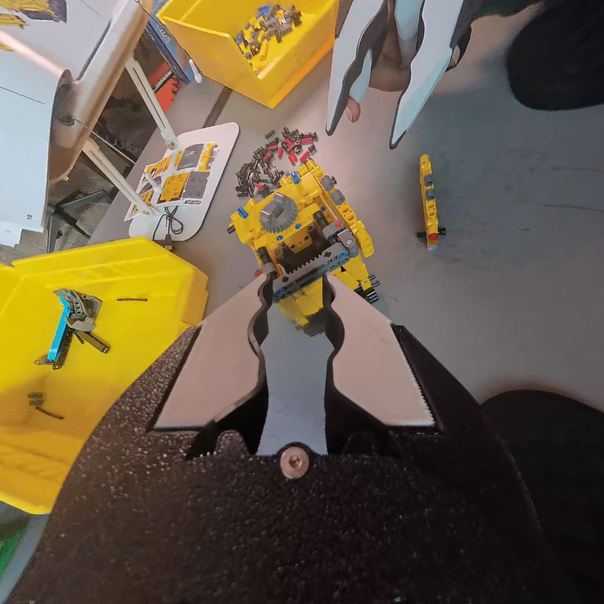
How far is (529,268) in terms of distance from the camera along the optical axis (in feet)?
0.67

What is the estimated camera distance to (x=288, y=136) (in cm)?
36.0

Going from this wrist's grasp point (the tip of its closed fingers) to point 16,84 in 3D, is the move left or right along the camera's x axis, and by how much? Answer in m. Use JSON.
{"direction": "left", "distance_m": 0.217}

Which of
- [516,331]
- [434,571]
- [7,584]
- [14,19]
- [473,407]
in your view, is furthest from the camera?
[7,584]

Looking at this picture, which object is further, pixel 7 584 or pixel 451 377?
pixel 7 584

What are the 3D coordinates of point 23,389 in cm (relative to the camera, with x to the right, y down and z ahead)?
(-38.3, 12.0, 34.8)

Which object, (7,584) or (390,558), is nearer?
(390,558)

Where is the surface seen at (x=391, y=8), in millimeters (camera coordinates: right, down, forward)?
(73, -239, 206)

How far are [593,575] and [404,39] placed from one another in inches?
14.78

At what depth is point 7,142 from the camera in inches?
7.72

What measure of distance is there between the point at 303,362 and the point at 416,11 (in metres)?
0.30

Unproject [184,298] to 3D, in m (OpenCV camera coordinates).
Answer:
(-0.123, -0.003, 0.265)

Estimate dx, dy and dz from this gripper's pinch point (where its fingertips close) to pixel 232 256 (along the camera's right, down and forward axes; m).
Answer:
(-0.091, -0.045, 0.177)

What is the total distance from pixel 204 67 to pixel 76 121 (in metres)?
0.37

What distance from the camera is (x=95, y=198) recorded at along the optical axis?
1.94 metres

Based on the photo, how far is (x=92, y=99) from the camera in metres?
0.25

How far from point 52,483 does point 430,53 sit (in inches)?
16.59

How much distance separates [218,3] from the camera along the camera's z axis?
47.2 centimetres

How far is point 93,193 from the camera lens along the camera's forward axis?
188.6cm

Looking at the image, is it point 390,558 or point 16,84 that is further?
point 16,84

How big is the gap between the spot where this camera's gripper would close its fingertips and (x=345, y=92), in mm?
168

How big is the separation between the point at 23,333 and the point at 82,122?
0.977 feet

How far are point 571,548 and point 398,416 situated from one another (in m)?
0.17

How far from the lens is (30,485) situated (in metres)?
0.19

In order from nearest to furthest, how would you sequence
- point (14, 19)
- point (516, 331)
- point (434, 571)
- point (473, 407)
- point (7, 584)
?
point (434, 571) < point (473, 407) < point (516, 331) < point (14, 19) < point (7, 584)

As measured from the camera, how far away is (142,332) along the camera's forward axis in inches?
13.22

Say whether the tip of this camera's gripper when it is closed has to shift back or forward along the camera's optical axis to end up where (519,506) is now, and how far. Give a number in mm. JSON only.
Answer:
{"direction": "back", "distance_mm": 103}
